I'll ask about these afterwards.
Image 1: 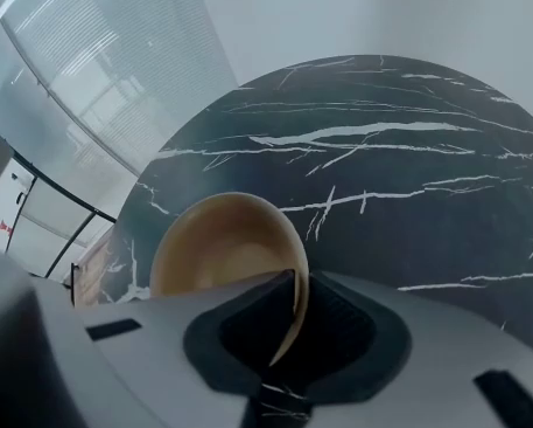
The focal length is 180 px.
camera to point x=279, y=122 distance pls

22.6 cm.

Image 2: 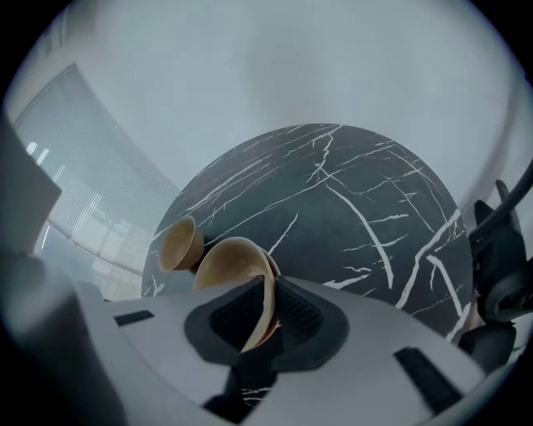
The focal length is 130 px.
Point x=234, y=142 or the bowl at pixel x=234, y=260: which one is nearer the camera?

The bowl at pixel x=234, y=260.

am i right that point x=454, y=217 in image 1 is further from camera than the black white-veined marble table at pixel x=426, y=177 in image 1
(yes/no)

No.

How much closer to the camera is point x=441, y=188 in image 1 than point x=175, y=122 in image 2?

54.6 cm.

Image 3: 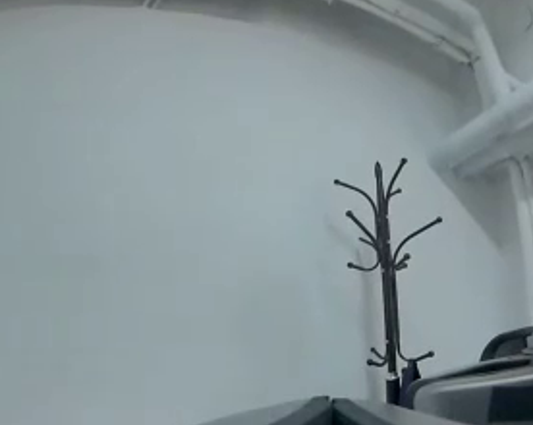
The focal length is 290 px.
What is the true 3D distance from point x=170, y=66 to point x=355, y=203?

107.1 cm.

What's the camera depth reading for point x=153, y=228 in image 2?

114.5 cm.

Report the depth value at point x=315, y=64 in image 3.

151.2 cm.

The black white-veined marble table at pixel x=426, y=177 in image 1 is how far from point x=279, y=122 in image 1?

19.8 cm.

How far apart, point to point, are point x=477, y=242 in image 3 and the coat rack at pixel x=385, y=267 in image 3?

93.5 cm.

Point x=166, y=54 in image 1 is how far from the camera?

80.0 cm.

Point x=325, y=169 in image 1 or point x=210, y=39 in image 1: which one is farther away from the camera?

Point x=210, y=39 in image 1.

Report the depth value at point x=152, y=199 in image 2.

109.6 cm.

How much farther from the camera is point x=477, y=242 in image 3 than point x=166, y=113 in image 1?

30.1 cm.

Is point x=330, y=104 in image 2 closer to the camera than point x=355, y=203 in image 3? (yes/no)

Yes.

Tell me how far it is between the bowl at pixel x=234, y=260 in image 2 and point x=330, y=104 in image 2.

58.9 cm.

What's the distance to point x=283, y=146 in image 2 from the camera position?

36.2 cm.

